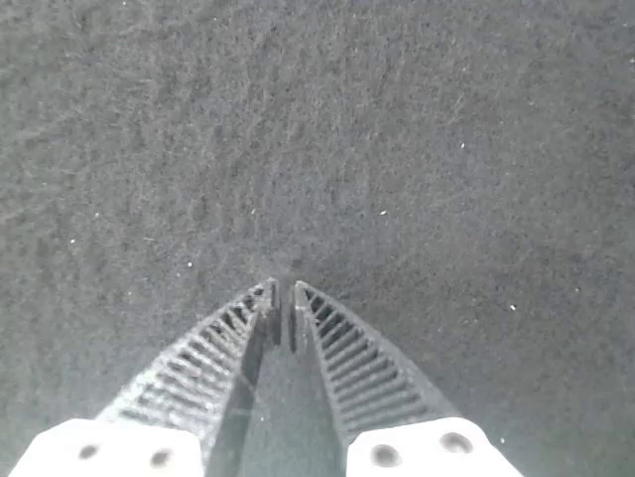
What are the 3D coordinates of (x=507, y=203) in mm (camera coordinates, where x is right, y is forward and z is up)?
(62, 144, 9)

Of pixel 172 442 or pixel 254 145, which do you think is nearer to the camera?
pixel 172 442

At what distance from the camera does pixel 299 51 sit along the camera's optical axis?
0.147m

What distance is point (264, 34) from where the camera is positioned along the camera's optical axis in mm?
146

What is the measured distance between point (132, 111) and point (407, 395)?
0.118 m

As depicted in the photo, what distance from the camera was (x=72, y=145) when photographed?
14.7 centimetres

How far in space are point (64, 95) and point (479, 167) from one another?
0.137m

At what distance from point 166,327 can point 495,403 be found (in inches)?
3.99

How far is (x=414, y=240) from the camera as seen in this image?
14.3 centimetres

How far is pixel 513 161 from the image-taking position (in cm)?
14.5

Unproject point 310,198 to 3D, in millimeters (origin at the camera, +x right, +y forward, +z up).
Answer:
(-1, 144, 11)

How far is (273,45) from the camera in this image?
0.146m

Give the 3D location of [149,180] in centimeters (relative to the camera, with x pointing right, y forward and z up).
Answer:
(-5.2, 14.4, 1.6)

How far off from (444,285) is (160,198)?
0.303ft

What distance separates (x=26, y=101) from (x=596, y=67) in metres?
0.186

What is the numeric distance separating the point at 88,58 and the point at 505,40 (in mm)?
136

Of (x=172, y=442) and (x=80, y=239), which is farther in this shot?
(x=80, y=239)

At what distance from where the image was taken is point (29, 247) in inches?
5.64

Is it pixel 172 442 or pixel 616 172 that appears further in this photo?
pixel 616 172

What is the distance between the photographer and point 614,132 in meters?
0.145

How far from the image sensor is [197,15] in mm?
146
